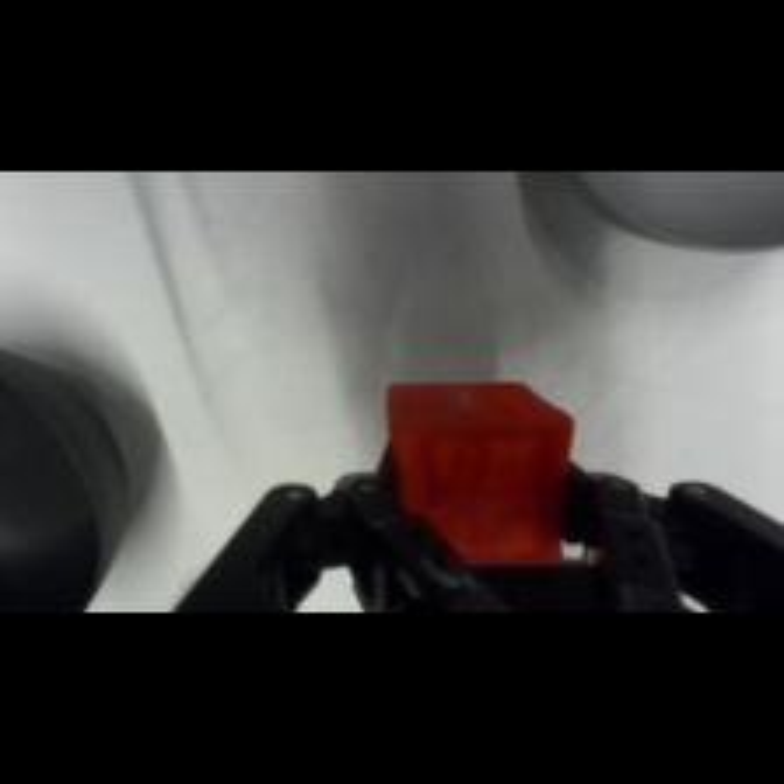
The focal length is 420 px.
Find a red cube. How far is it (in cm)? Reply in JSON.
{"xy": [477, 463], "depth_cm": 12.9}
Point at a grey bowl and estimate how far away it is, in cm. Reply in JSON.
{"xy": [673, 208], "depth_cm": 20.6}
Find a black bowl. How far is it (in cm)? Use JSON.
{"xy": [61, 474], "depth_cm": 25.6}
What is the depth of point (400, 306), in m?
0.226
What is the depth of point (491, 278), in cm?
22.1
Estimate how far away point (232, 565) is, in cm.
8.6
